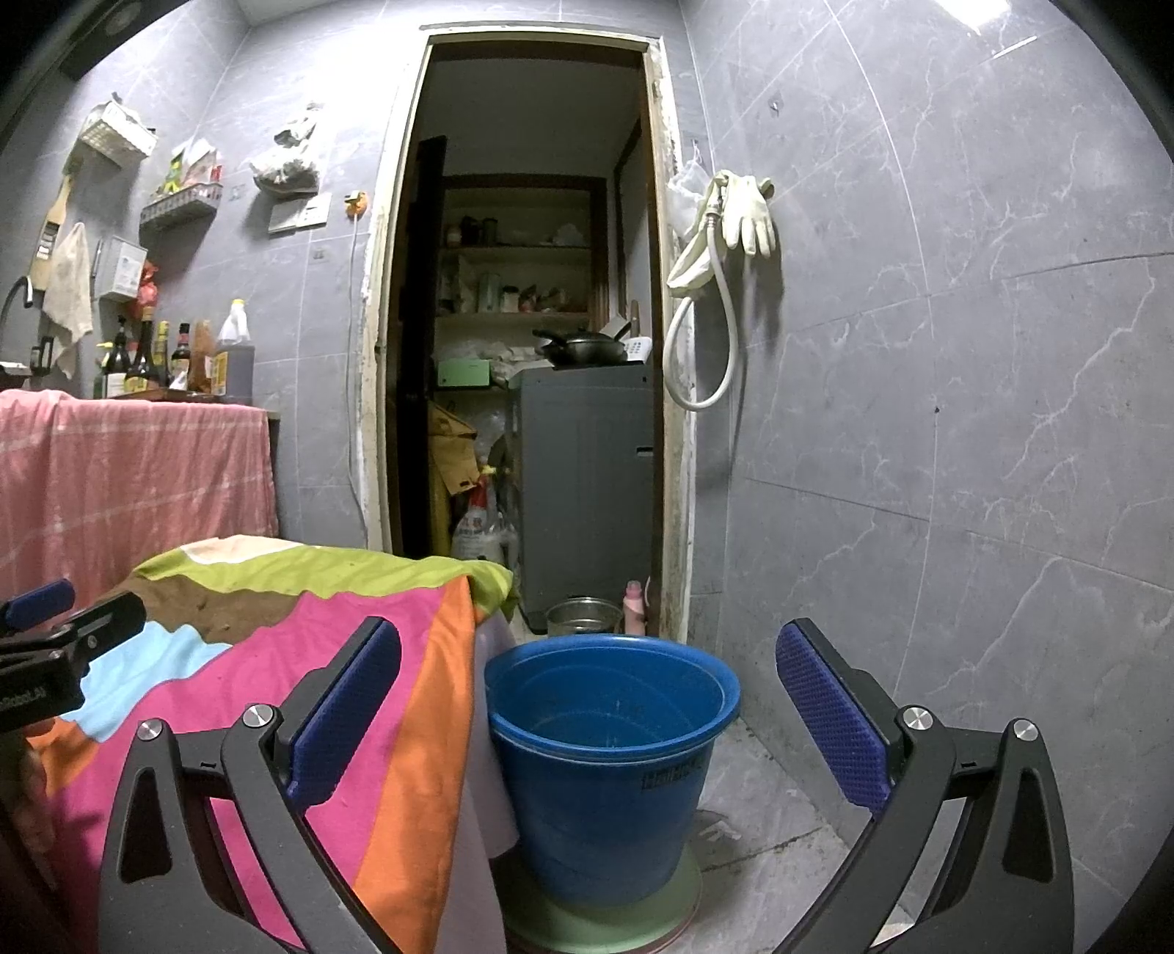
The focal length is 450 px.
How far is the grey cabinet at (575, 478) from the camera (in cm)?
139.5
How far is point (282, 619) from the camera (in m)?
0.350
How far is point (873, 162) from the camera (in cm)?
43.4
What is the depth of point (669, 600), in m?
1.098
